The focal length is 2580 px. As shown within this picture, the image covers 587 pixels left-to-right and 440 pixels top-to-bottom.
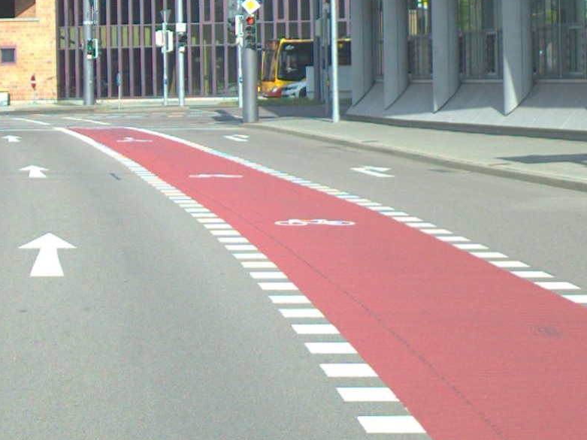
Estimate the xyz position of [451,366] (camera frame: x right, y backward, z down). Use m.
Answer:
(0.79, -13.10, 0.73)

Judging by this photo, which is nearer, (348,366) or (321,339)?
(348,366)

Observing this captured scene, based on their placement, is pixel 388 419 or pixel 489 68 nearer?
pixel 388 419

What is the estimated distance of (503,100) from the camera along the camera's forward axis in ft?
180

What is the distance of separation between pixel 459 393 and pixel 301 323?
127 inches

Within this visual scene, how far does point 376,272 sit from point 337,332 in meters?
3.99

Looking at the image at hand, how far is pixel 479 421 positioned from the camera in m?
11.2

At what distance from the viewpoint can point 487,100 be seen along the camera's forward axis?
56.3m

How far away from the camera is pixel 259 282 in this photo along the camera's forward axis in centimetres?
1805

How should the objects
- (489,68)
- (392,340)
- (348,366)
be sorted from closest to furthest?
1. (348,366)
2. (392,340)
3. (489,68)

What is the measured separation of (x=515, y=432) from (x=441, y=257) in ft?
30.8

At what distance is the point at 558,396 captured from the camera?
12.1 meters

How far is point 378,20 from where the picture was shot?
230ft

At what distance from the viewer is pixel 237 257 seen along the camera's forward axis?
2029 centimetres

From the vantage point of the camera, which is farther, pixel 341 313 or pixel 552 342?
pixel 341 313

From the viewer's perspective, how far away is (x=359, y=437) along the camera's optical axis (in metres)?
10.7

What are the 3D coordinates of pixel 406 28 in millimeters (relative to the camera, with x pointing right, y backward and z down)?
(2809, -64266, -4735)

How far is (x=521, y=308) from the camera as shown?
16.2 meters

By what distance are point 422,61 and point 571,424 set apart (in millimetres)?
53345

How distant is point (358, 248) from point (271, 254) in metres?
1.16

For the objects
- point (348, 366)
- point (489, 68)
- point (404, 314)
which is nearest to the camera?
point (348, 366)

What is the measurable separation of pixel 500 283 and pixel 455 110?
40.6m

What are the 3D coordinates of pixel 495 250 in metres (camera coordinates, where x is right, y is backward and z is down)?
(1.65, -21.29, 0.24)
